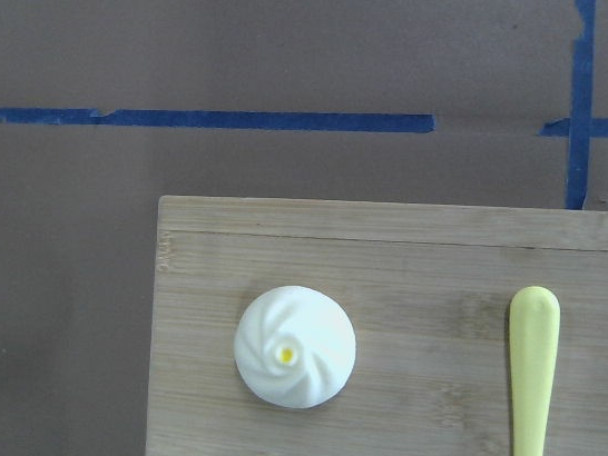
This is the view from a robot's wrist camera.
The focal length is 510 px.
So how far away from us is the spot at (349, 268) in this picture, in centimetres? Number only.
26.7
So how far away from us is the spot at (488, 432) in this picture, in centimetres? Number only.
25.5
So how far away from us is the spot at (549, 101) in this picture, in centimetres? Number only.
26.6
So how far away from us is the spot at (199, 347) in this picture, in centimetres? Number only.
27.9
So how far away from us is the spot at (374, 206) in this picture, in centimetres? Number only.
26.5
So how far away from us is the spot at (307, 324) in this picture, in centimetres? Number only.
23.9
